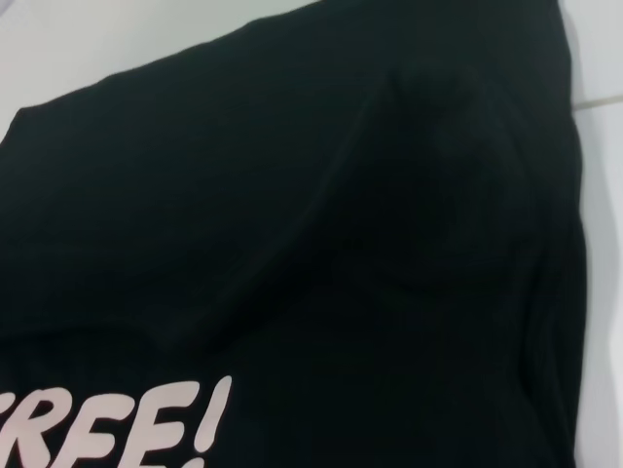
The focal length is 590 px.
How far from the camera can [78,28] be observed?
78.2 cm

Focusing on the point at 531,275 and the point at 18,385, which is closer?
the point at 531,275

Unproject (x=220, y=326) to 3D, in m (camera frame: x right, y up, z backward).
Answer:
(-0.051, -0.048, -0.311)

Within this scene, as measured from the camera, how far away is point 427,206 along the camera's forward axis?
310mm

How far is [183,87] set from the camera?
1.678ft

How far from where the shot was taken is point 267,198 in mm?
372

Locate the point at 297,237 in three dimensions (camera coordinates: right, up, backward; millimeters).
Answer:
(-11, -1, -317)

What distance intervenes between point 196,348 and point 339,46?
264mm

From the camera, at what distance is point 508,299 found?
0.262 metres

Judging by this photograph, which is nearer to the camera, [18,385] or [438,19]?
[18,385]

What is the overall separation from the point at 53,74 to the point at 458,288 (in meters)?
0.608

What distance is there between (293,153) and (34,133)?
0.320 m

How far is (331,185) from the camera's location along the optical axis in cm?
33.2

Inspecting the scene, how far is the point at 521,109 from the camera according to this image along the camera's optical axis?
32.9cm

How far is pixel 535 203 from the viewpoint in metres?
0.284

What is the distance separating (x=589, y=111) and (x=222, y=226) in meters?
0.217

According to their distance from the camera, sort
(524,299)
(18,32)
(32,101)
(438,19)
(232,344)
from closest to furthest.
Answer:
1. (524,299)
2. (232,344)
3. (438,19)
4. (32,101)
5. (18,32)

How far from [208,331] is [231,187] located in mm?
117

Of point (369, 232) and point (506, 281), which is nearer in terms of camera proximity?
point (506, 281)

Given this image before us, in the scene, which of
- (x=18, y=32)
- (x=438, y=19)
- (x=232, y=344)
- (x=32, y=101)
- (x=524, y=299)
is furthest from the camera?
(x=18, y=32)

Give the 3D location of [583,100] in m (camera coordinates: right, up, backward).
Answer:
(0.141, 0.071, -0.316)

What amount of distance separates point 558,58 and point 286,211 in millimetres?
180

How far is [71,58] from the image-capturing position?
2.333 feet
